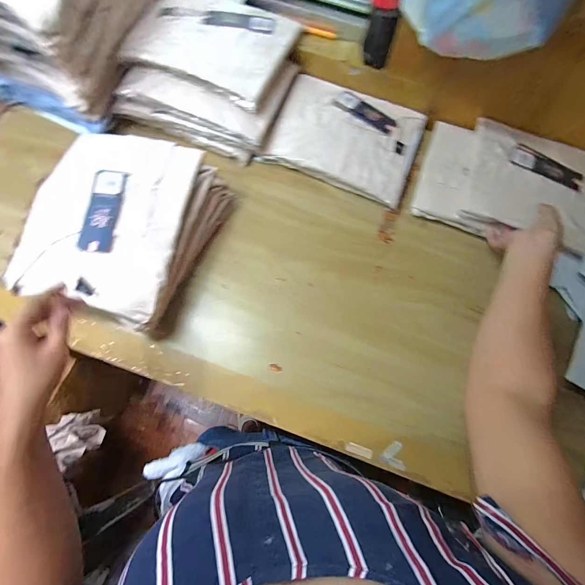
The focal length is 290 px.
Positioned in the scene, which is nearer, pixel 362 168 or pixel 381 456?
pixel 381 456

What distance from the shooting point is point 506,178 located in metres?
0.486

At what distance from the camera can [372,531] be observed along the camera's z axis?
0.631 feet

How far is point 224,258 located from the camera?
486mm

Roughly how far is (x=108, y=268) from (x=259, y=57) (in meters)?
0.427

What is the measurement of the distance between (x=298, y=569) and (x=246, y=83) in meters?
0.606

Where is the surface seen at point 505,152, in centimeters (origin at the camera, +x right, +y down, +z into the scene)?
(36.3, -23.7, 51.0)

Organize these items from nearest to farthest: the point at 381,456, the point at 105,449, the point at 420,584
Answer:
the point at 420,584, the point at 381,456, the point at 105,449

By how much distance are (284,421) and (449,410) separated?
0.792 feet

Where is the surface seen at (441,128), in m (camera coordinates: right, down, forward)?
(0.280, -0.307, 0.564)

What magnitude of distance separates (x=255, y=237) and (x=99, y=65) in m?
0.371

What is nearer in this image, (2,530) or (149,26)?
(2,530)

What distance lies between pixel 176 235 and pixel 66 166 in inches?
7.88

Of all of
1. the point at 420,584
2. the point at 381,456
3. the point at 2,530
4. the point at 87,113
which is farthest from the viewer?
the point at 87,113

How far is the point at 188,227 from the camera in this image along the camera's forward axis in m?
0.434

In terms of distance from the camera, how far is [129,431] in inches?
46.68

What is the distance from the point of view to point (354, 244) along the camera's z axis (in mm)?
500

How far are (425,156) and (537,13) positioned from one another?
0.741 ft

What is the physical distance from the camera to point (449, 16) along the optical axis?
1.244ft

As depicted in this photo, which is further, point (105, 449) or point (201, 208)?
point (105, 449)

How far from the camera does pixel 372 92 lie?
1.964 ft

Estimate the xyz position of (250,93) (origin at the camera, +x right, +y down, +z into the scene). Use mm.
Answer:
(-69, -321, 488)

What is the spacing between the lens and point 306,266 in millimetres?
487
